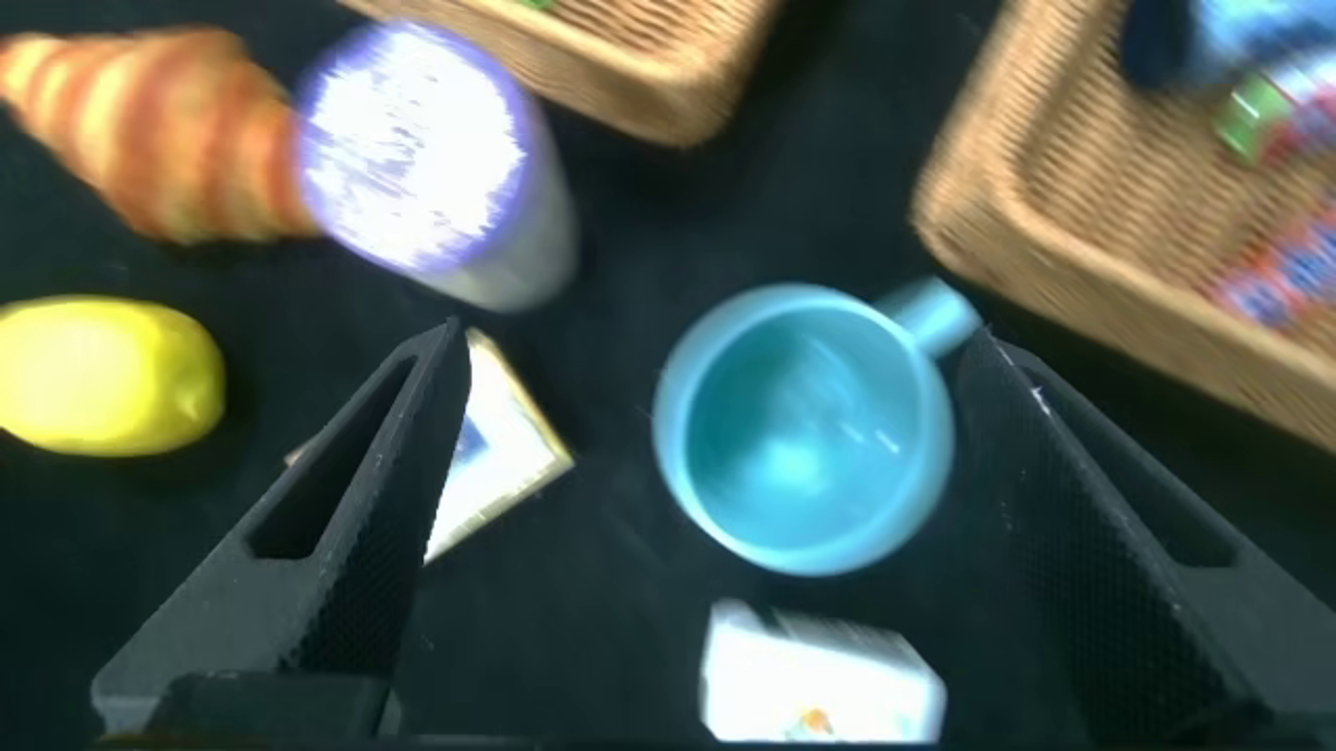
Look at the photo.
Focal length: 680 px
Of two statements, 'the purple roll is left of the centre' and 'the purple roll is right of the centre', which is false, the first or the second?
=> the second
Treated as a south-up map, would the pale blue mug lie to the north of the purple roll?
=> yes
With the photo rotated by two full turns, is the pale blue mug to the right or left of the purple roll?
=> right
